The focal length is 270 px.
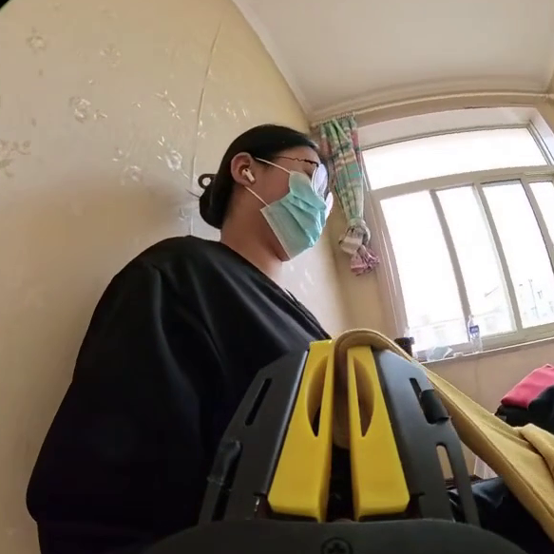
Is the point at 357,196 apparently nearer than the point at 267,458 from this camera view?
No

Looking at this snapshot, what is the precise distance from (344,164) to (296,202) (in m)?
1.627

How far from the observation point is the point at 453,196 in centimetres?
171.5

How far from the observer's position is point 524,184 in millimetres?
1463

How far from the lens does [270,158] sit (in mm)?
448

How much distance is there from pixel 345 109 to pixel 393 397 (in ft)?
7.962

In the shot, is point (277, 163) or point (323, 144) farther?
point (323, 144)

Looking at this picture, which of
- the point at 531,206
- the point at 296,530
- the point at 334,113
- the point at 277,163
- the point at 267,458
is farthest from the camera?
the point at 334,113

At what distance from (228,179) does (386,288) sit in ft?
4.570

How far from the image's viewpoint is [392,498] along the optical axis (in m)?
0.044

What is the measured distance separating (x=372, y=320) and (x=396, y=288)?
1.013 feet

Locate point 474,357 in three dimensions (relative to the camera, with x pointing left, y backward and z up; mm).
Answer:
(-1179, -1248, -434)

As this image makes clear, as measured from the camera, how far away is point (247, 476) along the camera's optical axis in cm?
5.7

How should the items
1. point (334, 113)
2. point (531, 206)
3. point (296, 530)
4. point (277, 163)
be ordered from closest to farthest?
point (296, 530), point (277, 163), point (531, 206), point (334, 113)

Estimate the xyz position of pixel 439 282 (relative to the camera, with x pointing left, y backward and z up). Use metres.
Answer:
(-1.098, -1.610, 0.007)

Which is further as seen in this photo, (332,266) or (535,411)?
(332,266)

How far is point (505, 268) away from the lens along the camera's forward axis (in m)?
1.401

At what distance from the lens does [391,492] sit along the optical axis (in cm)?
4.5

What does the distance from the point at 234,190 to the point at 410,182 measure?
187.5cm

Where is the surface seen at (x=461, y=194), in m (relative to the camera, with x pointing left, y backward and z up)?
(-1.326, -1.690, 0.708)

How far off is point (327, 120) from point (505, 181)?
147.9 cm

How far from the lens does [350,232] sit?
167.0 centimetres

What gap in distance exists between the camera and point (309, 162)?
1.481 ft
